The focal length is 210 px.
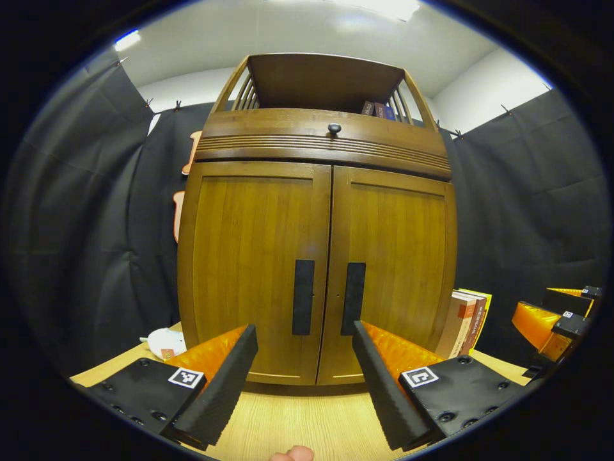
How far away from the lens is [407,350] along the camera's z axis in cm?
9.0

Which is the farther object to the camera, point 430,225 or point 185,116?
point 185,116

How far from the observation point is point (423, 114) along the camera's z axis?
0.416m

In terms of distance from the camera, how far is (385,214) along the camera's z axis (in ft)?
1.166

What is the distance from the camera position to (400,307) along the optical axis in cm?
34.2

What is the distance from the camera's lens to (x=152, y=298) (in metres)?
0.779

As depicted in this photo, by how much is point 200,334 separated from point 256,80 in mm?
969

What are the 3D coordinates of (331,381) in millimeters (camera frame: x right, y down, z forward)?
(56, 374, 331)

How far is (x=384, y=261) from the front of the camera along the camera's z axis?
35.1 centimetres

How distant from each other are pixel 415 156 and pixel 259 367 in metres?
0.604

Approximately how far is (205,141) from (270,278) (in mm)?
345

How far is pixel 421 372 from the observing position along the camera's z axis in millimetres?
60

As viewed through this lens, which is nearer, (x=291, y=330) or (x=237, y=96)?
(x=291, y=330)

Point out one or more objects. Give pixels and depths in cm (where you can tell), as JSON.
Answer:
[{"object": "shoe cabinet", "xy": [318, 269], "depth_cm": 34.0}, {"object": "bench", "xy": [305, 419]}]

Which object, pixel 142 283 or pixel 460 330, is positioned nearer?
pixel 460 330

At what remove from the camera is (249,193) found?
1.137 feet

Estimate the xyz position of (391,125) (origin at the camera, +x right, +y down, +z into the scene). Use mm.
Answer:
(188, -266, 372)

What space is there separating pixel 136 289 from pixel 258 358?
831mm
